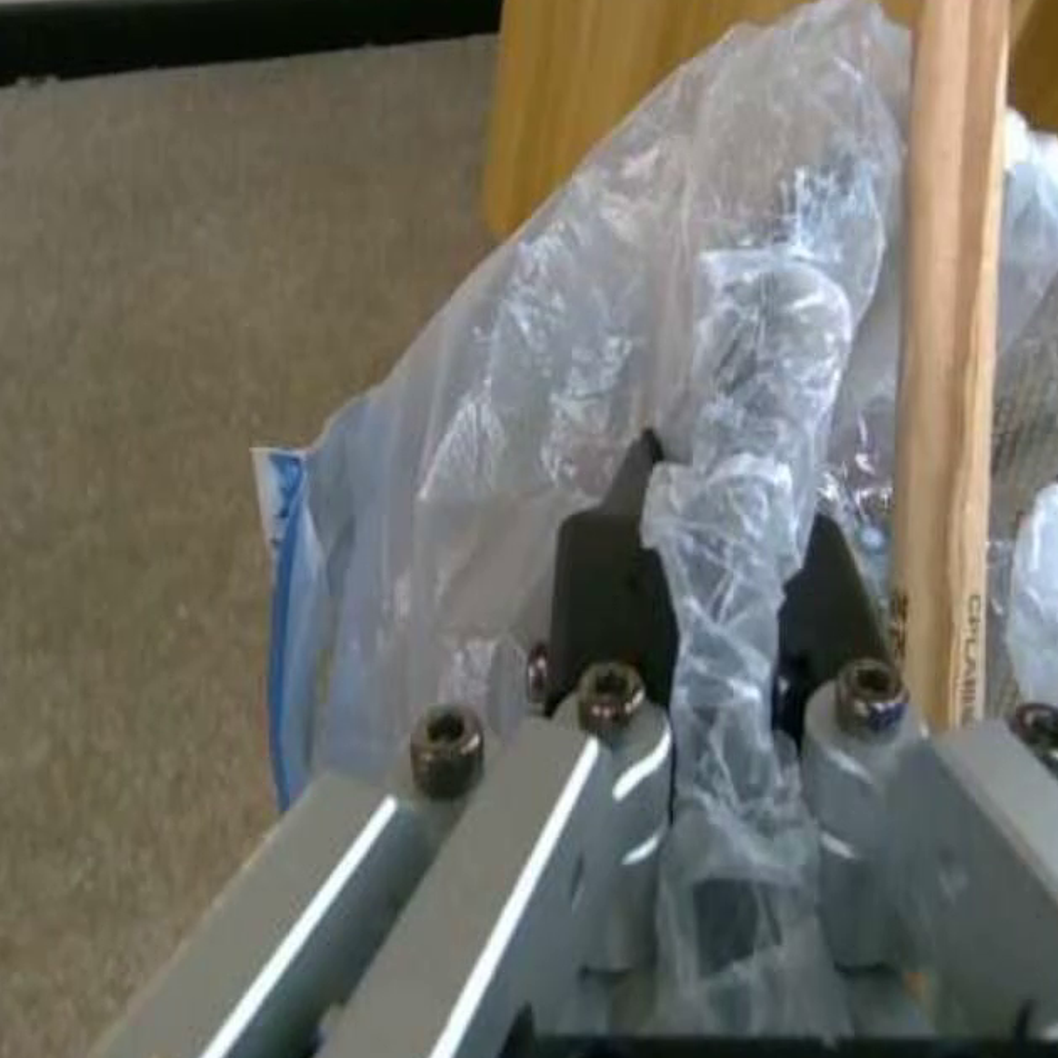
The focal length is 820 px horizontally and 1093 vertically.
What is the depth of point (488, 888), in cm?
7.3
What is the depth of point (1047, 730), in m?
0.09
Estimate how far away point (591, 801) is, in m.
0.09
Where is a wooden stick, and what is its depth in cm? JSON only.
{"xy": [951, 633], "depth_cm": 13.3}
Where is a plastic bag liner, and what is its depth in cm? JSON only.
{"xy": [698, 293], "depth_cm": 13.2}
